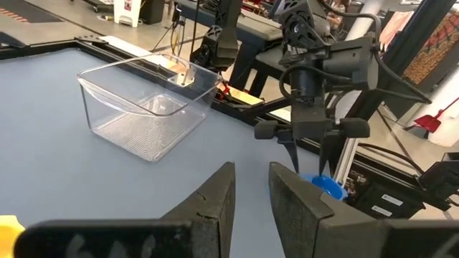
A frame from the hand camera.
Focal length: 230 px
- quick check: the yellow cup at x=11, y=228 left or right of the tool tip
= left
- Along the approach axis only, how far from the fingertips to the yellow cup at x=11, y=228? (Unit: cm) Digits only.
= 8.3
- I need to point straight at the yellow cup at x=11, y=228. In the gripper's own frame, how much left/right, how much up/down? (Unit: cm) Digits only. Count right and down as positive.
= [-22.8, 11.4]
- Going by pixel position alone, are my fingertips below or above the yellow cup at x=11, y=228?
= above
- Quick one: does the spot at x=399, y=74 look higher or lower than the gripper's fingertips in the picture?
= higher
